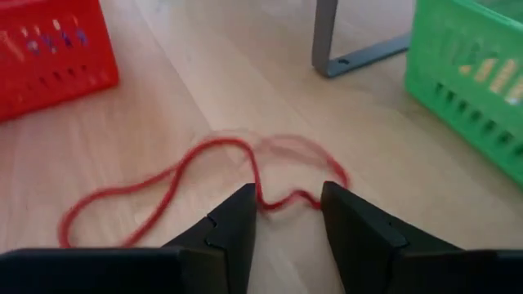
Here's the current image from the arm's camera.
Looking at this frame, should the TCP go left to align with the red basket at column 49, row 49?
Answer:
yes
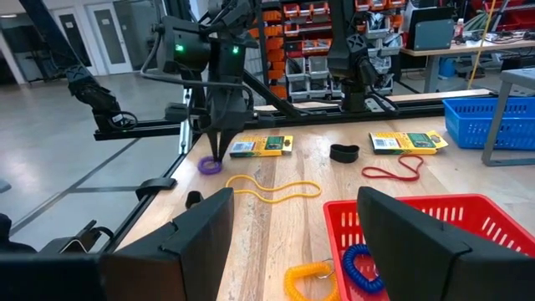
Looking at this frame, should the TCP go left to align with the blue coil at column 359, row 267?
Answer:
no
